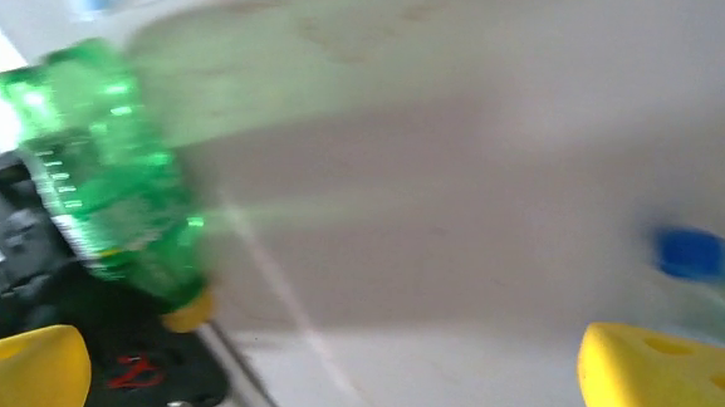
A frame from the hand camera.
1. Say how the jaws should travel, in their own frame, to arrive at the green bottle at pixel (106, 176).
102 millimeters to the left, 30 millimeters down and 131 millimeters forward
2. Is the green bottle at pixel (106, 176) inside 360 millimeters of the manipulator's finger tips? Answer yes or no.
yes
